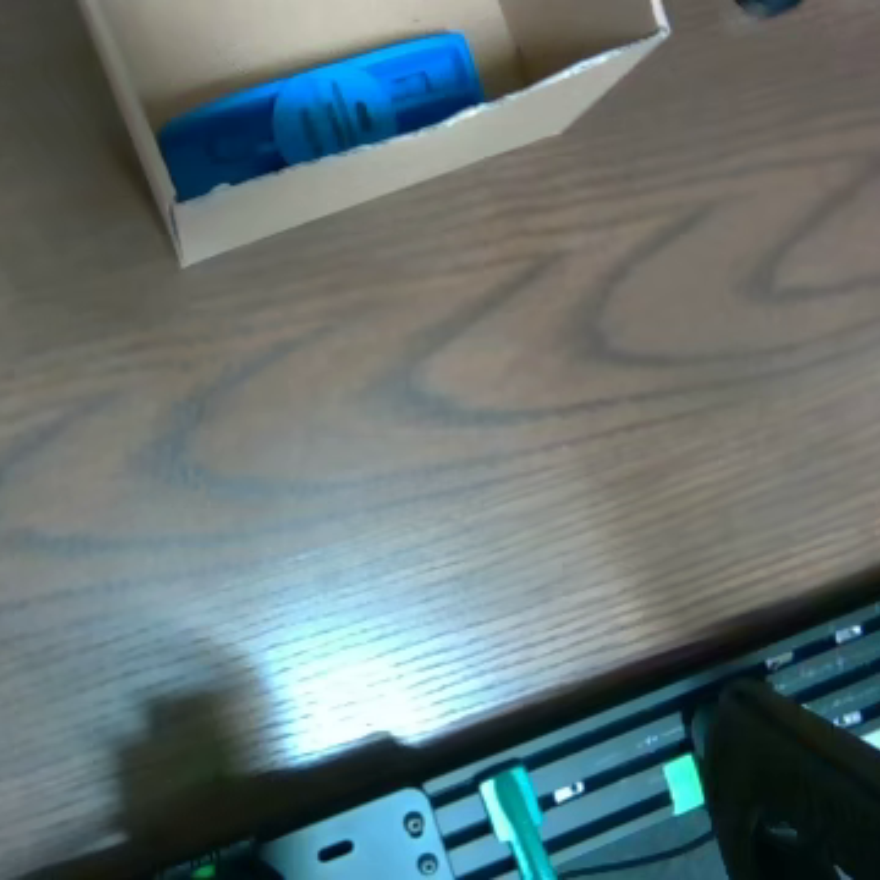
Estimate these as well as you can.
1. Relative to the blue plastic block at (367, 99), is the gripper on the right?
no
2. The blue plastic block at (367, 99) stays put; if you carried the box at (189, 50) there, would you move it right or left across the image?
right
